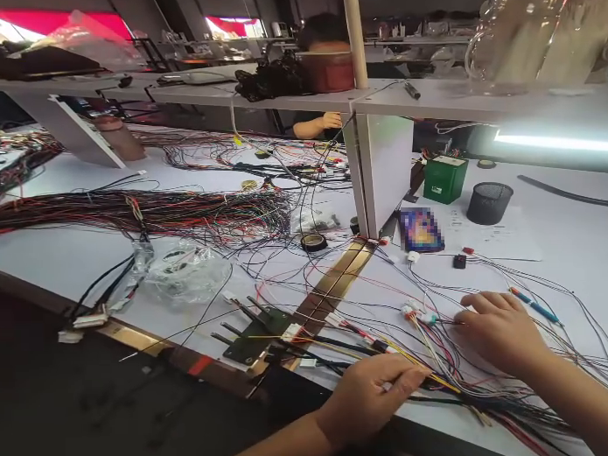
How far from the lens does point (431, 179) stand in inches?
24.50

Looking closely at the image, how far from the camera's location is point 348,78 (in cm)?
40.8

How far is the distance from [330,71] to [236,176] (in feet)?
2.01

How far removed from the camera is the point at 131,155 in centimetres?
123.1

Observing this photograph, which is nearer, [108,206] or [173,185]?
[108,206]

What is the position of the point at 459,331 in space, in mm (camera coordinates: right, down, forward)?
(220, 202, 366)

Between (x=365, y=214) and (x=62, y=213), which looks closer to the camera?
(x=365, y=214)

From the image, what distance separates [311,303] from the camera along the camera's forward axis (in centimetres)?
50.0

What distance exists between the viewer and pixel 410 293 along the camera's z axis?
0.46 meters

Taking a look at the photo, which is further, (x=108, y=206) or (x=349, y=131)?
(x=108, y=206)

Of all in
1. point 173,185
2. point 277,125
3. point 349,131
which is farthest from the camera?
point 277,125

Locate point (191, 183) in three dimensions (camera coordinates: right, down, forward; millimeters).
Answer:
(-331, -187, 984)

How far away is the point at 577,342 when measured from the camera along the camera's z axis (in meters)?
0.32

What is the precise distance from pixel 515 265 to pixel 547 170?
0.52 metres

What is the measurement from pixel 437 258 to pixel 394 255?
0.276 feet

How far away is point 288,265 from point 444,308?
1.029 ft

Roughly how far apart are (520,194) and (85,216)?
44.47 inches

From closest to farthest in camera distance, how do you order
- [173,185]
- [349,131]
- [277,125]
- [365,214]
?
[349,131], [365,214], [173,185], [277,125]

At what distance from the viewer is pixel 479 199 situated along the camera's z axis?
51.9 cm

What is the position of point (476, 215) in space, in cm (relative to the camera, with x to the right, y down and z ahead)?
(37.9, -3.4, 54.2)

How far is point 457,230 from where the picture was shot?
0.55 meters

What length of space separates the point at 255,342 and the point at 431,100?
1.725 feet

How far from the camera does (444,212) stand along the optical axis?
1.991ft
